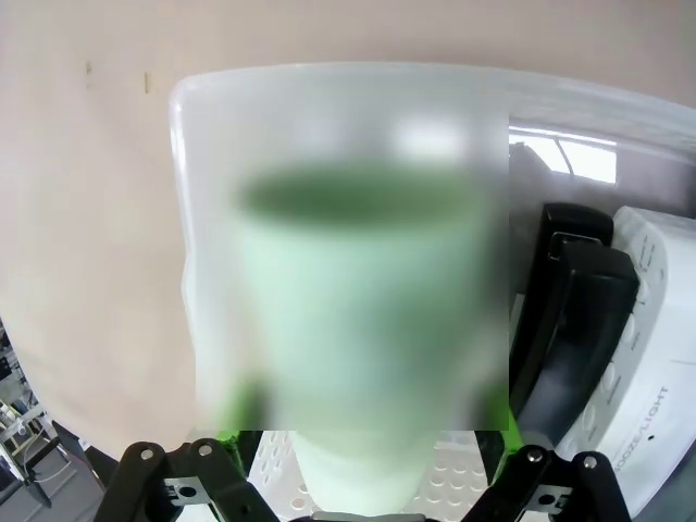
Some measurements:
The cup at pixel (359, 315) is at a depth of 10.1 centimetres.
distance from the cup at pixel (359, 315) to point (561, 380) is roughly 8.8 centimetres
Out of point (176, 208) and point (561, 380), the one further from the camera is point (176, 208).
